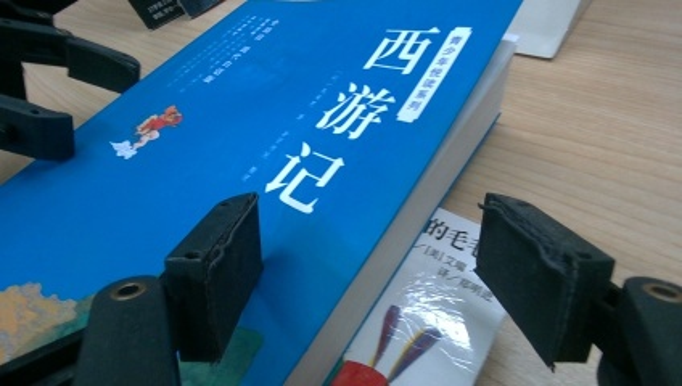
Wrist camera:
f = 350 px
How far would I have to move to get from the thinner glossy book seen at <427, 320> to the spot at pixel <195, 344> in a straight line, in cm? 8.0 cm
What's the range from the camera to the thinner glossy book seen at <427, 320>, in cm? 11.8 cm
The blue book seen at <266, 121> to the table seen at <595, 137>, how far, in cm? 14.6 cm
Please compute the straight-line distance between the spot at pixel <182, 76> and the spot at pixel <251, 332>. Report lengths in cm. 15.0 cm
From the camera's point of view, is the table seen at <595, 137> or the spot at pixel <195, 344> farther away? the table seen at <595, 137>
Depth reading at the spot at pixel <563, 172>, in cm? 15.1 cm
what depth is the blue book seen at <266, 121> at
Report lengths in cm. 13.4 cm
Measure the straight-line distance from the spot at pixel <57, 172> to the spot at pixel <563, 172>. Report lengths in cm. 22.5 cm
